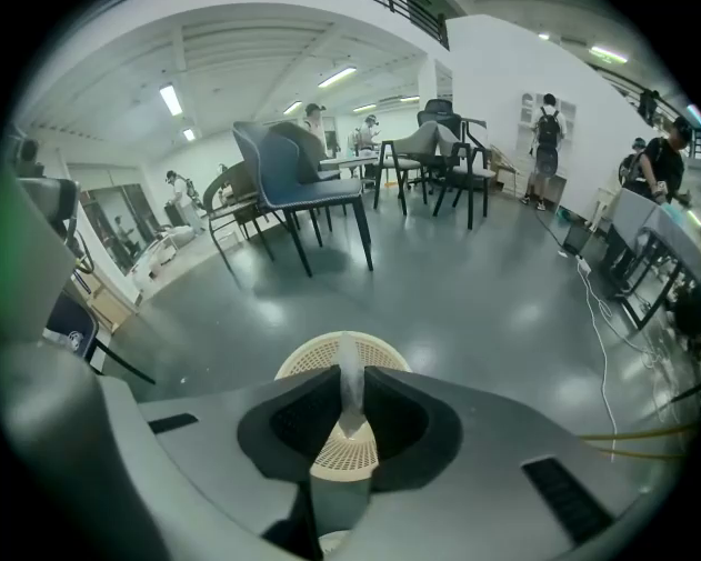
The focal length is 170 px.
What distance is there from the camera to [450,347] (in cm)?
58.1

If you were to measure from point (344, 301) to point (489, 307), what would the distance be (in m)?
0.72

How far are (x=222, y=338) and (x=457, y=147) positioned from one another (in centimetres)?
198.8

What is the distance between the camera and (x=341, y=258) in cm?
110.5

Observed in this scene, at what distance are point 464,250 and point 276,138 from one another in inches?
54.40

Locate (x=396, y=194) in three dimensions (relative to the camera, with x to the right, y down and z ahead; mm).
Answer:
(623, -1174, 2142)

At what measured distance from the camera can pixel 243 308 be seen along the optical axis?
857 mm

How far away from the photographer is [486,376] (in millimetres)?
471

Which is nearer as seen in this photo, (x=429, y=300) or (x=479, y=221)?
(x=429, y=300)

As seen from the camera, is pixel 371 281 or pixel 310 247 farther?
pixel 310 247

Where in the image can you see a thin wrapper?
(347, 389)

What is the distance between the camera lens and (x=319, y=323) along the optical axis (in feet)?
2.41

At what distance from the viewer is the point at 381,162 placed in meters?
1.36

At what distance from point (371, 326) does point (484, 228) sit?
1.47 m

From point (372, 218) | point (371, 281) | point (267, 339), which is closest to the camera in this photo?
point (267, 339)

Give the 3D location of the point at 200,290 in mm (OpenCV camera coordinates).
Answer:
(-1177, 71, 1066)

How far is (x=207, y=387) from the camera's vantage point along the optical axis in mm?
518

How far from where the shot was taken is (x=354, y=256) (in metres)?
1.11
